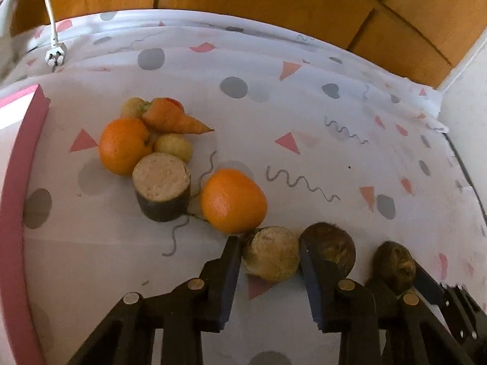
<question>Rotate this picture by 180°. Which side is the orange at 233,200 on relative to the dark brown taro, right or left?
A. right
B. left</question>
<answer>A. right</answer>
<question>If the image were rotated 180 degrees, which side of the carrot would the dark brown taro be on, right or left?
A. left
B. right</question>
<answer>A. left</answer>
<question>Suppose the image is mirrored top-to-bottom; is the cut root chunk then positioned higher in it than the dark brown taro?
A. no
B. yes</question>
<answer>A. no</answer>
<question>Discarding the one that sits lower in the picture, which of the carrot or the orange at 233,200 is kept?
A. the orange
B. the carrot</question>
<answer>B. the carrot</answer>
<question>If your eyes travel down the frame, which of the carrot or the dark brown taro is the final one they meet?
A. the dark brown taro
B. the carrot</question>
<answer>A. the dark brown taro</answer>
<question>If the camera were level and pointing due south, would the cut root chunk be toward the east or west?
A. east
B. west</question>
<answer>A. east</answer>
